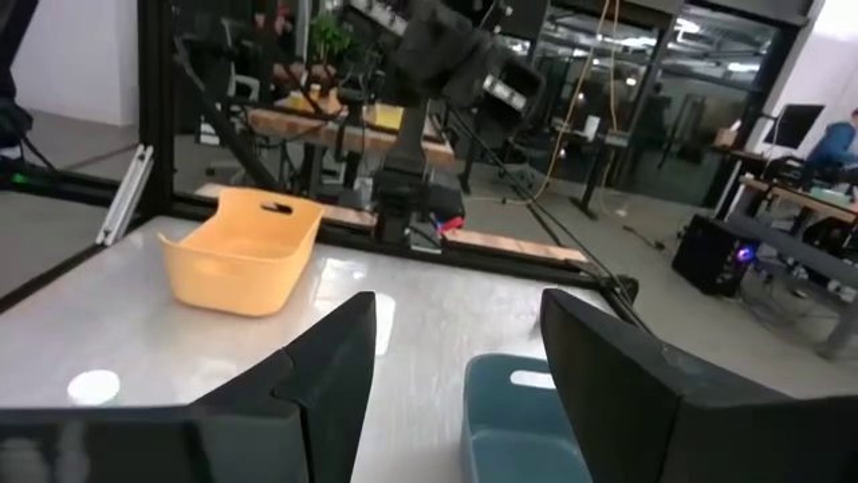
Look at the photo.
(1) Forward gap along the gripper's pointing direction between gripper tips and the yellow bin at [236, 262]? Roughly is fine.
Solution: 31 centimeters.
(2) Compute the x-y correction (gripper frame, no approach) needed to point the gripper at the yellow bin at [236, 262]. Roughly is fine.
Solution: 20 centimeters left / 12 centimeters down.
